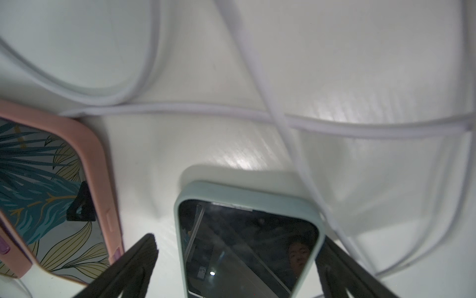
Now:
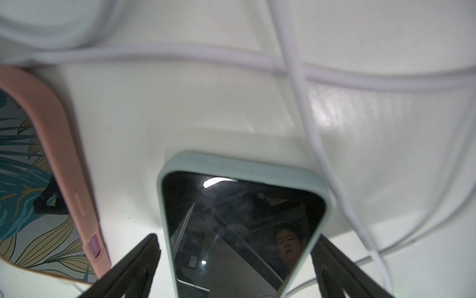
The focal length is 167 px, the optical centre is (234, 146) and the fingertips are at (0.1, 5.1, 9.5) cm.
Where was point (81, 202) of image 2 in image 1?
[110, 220]
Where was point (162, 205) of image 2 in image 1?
[177, 226]
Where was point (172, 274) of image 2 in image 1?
[184, 287]
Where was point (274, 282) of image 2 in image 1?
[282, 294]
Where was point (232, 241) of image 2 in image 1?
[238, 258]
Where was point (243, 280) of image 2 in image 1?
[252, 294]
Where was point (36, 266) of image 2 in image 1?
[56, 271]
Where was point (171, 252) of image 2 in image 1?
[184, 267]
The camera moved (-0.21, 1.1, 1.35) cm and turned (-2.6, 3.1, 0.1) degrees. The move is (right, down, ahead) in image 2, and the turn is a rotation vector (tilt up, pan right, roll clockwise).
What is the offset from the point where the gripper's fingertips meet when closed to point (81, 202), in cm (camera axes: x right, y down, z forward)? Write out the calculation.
In image 1: (110, 220)
Lens distortion: small
Without the rotation = (110, 220) rotated by (2.6, -3.1, -0.1) degrees = (98, 214)
Disparity in x = 98 - 81 = 17 px
Pixels from centre = 98 - 234 = -136 px
Depth = (focal length · move right - pixels from centre · move ahead) / disparity = (167 · (-0.21) - (-136) · 1.35) / 17 = (-35.07 - (-183.6)) / 17 = 148.53 / 17 = 8.7 cm
Right of the camera ≈ -7.9 cm
Down from the camera ≈ 2.7 cm
Offset = (right, down, depth) - fingertips = (-7.9, 2.7, 8.7) - (0.1, 5.1, 9.5) = (-8.0, -2.4, -0.8) cm
Between the fingers? no
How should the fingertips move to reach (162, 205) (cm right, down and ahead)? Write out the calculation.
In image 1: (177, 226)
Lens distortion: small, but non-square pixels can throw off triangulation
Depth ≈ 7.7 cm
Right of the camera ≈ -3.3 cm
Down from the camera ≈ 2.5 cm
Offset = (right, down, depth) - fingertips = (-3.3, 2.5, 7.7) - (0.1, 5.1, 9.5) = (-3.4, -2.6, -1.8) cm
Between the fingers? no
